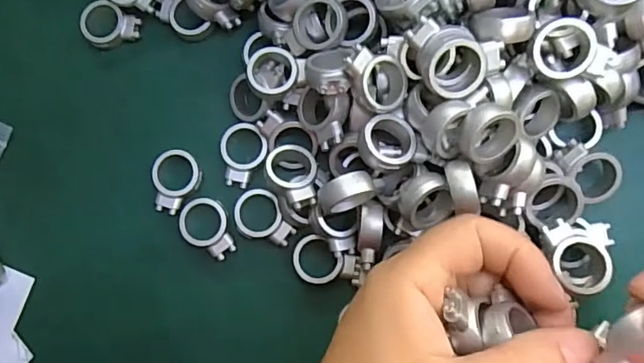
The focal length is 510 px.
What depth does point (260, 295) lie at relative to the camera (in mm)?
268

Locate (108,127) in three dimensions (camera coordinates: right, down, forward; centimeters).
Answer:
(-12.2, -3.0, 28.2)

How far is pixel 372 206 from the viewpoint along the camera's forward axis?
255 mm

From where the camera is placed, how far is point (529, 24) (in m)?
0.24

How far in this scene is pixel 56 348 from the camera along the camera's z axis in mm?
272

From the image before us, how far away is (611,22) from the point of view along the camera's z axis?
242 millimetres

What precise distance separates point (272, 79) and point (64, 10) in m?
0.14

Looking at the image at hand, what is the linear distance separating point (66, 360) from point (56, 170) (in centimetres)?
10.7

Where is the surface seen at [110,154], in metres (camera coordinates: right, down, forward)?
(-0.120, -0.015, 0.279)

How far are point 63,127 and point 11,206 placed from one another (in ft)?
0.18

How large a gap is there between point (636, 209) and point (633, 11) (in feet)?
0.31

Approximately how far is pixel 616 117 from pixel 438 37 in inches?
4.08

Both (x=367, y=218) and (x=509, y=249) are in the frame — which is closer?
(x=509, y=249)

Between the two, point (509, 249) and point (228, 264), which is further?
point (228, 264)

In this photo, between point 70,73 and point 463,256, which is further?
point 70,73

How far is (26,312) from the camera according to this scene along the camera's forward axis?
0.27 meters

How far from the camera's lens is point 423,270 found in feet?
0.62

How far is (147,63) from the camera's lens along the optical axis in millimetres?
288

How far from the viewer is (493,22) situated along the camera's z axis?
236mm

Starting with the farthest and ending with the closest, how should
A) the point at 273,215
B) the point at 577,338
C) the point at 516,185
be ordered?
the point at 273,215 → the point at 516,185 → the point at 577,338

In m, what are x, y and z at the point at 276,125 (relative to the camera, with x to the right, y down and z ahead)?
(-0.024, -0.029, 0.264)

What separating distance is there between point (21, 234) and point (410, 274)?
224 mm

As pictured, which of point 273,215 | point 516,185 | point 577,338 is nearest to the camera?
point 577,338
